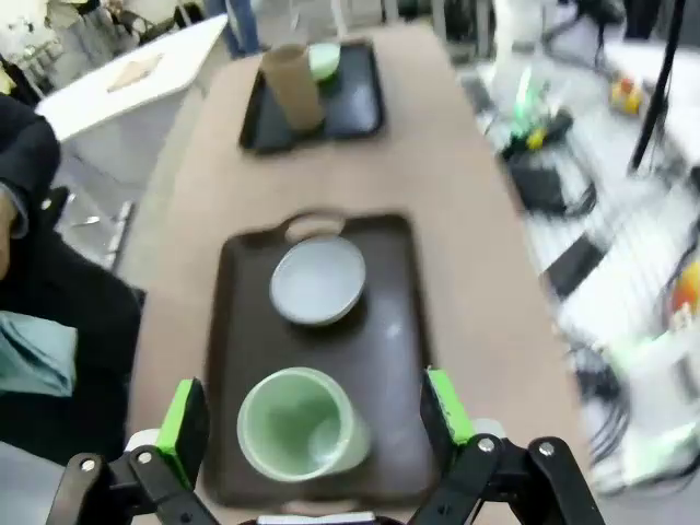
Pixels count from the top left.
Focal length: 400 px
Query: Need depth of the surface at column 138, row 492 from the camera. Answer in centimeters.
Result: It's 8.5 cm away.
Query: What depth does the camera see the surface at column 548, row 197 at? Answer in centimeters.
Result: 69.4 cm.
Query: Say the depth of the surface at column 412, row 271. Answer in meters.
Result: 0.514 m or so.
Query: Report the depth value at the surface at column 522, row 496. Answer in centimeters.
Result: Around 8.9 cm.
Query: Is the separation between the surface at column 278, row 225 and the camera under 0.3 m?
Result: no
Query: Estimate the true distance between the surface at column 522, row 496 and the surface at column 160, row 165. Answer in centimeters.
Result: The distance is about 271.2 cm.
